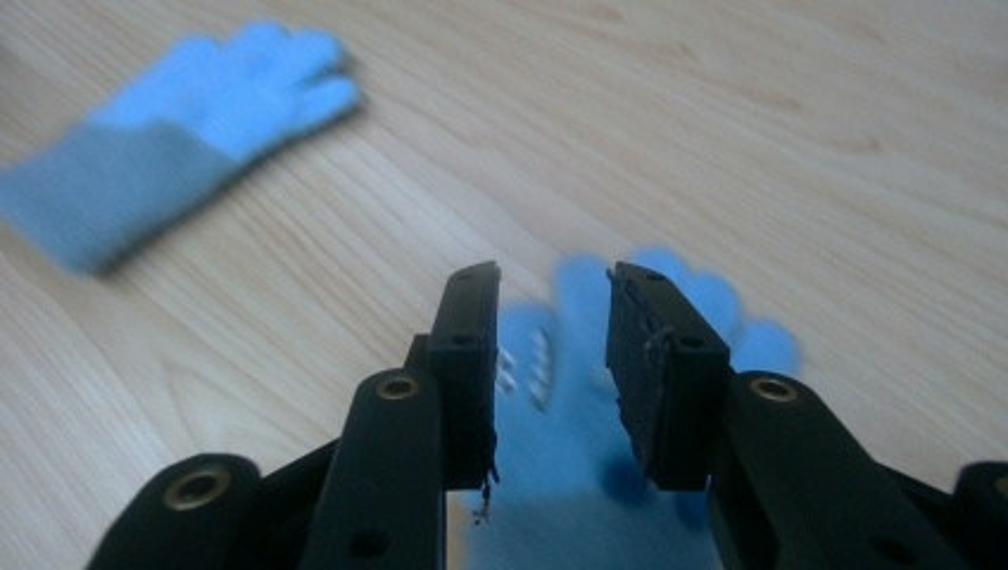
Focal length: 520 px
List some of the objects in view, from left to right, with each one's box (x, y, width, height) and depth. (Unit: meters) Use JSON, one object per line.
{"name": "blue glove", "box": [0, 21, 361, 252], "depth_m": 0.179}
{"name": "blue glove", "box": [466, 249, 333, 321], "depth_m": 0.134}

